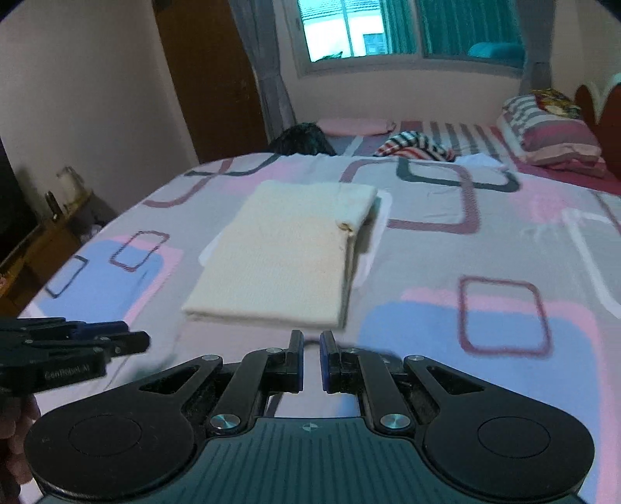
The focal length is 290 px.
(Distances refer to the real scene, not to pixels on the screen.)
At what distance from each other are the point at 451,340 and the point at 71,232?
6.788 feet

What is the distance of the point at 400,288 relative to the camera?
281 millimetres

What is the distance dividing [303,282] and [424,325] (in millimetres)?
125

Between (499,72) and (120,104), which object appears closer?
(499,72)

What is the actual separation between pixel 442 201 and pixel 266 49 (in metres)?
1.907

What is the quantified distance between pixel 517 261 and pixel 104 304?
0.543 metres

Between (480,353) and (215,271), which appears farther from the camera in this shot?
(215,271)

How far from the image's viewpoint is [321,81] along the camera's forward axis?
5.690 ft

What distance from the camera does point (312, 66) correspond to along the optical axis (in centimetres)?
170.4

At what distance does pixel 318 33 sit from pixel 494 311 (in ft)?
7.330

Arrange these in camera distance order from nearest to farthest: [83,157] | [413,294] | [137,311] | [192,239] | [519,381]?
[519,381]
[413,294]
[137,311]
[192,239]
[83,157]

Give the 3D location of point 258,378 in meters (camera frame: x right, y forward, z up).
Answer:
(-0.015, 0.077, -0.032)

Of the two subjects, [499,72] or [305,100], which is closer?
[499,72]

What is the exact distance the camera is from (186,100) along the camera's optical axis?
207.7cm

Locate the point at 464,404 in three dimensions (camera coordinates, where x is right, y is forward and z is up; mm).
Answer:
(38, 58, -33)

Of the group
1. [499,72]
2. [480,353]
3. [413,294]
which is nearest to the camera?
[480,353]

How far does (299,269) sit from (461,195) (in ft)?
0.945

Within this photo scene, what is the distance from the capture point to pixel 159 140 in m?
2.153

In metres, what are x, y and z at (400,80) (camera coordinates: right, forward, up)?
(0.592, 1.561, 1.245)

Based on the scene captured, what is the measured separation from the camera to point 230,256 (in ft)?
1.120

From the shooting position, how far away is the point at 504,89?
130.2 centimetres

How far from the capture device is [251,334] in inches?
10.52

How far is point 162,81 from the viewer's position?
1.965 m
